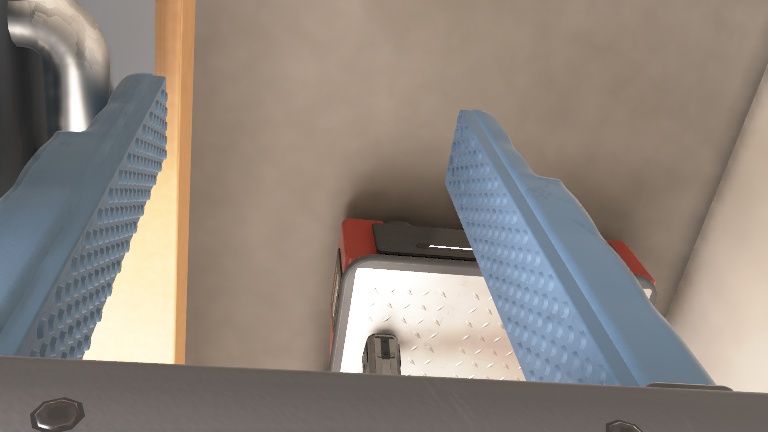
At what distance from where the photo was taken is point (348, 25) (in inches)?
44.45

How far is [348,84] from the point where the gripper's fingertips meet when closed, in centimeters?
98.8

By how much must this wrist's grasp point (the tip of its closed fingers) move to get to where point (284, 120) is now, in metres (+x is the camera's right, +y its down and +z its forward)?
(-0.145, -0.135, 0.986)

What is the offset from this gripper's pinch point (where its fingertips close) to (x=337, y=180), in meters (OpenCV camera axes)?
(-0.061, -0.038, 1.048)

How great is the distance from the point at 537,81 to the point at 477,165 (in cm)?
107.0

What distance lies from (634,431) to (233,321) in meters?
1.342

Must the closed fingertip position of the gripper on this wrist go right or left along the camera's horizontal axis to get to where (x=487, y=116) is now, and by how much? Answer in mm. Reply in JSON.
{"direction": "right", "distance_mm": 49}

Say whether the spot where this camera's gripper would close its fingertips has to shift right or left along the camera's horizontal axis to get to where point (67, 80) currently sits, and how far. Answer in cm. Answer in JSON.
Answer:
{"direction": "left", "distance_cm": 5.8}

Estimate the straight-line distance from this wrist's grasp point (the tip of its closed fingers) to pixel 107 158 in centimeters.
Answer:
7.2

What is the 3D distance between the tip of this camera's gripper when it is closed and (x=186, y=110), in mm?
274

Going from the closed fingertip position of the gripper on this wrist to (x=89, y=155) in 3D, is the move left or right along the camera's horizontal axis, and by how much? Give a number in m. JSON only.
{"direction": "left", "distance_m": 0.038}

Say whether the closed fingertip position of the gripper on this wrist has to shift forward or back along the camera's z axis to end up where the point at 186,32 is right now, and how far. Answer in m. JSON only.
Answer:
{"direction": "forward", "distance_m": 0.218}

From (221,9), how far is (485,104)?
0.455m

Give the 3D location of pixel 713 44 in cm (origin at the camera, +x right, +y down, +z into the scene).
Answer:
(55.4, -28.8, 120.7)

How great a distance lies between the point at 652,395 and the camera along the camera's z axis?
8.5 centimetres

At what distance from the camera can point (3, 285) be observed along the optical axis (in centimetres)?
10.1

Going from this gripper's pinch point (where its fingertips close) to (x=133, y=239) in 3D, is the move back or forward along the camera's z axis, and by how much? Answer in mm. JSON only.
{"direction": "forward", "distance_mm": 258}

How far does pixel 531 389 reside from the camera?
8.3cm

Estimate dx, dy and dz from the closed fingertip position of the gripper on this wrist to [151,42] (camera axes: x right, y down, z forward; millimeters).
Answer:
(-103, -68, 174)

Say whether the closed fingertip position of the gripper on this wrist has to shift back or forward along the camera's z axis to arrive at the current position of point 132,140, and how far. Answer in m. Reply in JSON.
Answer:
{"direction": "back", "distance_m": 0.051}
